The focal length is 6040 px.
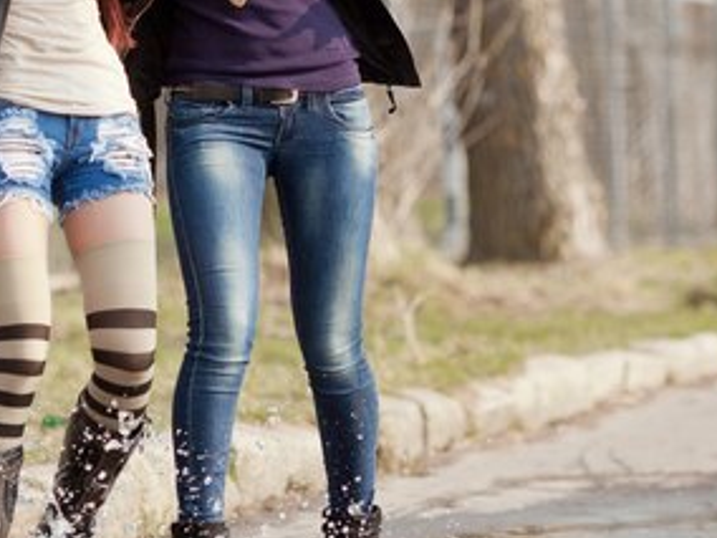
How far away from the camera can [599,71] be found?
3637 cm

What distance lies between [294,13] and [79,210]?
0.67 meters

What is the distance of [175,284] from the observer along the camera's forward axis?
2492cm

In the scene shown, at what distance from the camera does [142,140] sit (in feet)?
36.5

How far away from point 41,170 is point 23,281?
0.68 ft

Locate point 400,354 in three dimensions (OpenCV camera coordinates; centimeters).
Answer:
(15, 30, 2105)

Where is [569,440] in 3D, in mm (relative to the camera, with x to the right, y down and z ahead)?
(680, 554, 19499)

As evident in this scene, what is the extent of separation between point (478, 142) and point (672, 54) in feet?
30.0

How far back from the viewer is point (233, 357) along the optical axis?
11222 millimetres

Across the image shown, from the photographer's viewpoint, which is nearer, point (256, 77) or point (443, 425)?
point (256, 77)

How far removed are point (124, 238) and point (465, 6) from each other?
59.5 feet

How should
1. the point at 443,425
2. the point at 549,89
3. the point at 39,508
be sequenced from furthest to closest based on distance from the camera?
the point at 549,89
the point at 443,425
the point at 39,508

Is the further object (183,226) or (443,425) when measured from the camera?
(443,425)

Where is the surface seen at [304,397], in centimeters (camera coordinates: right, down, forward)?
(-16, 39, 1821)

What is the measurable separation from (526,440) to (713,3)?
21.1 metres

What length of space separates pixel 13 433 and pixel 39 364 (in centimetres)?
14

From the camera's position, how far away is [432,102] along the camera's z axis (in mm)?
27119

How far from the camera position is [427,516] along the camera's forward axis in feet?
51.3

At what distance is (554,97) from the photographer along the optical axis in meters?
29.3

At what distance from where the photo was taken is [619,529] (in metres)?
15.0

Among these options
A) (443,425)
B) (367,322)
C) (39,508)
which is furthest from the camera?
(367,322)

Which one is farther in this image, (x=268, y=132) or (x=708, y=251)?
(x=708, y=251)

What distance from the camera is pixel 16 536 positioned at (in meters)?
13.8
